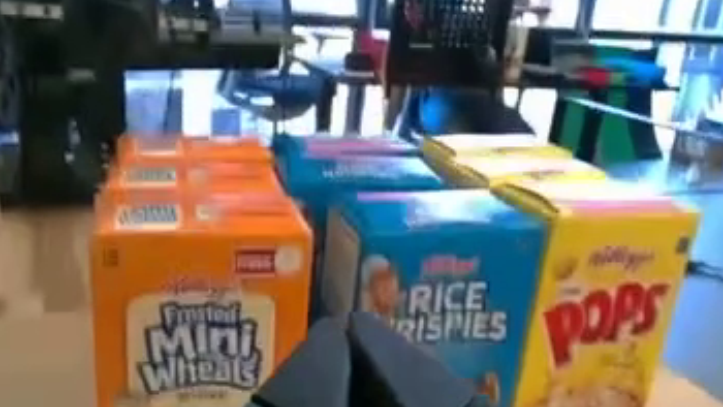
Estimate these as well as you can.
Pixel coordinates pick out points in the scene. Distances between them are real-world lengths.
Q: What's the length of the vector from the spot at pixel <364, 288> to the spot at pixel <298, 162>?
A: 88 millimeters
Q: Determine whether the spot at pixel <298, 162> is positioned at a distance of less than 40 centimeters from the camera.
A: yes
